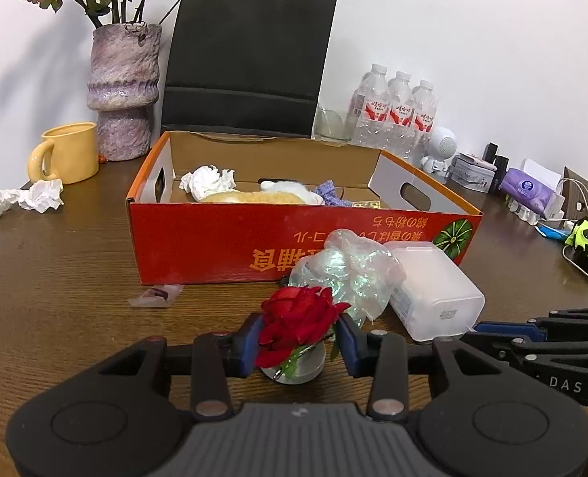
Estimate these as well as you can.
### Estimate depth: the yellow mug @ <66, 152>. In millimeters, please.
322 mm

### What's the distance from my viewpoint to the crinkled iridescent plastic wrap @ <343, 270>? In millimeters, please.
193 mm

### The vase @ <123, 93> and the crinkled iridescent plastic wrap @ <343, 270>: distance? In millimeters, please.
433 mm

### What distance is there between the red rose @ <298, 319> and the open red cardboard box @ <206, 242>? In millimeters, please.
97 mm

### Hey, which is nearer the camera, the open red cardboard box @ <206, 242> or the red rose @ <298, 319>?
the red rose

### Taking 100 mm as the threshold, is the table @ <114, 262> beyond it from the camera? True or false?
true

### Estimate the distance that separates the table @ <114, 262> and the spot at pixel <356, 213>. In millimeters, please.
206 mm

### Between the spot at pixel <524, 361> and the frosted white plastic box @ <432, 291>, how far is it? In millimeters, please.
88 mm

